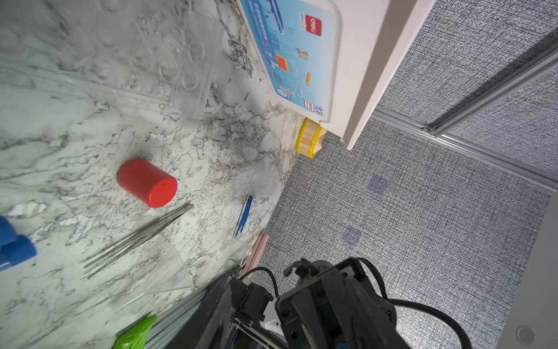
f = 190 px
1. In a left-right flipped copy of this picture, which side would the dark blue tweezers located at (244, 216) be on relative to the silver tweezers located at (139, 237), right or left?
left
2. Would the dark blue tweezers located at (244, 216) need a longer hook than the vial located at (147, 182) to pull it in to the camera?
yes
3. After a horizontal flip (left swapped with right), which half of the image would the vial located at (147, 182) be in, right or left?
right
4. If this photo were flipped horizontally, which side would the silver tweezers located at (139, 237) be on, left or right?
right
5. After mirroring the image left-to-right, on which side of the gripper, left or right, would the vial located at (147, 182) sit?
right
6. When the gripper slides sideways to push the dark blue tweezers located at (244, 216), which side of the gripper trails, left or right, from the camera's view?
right
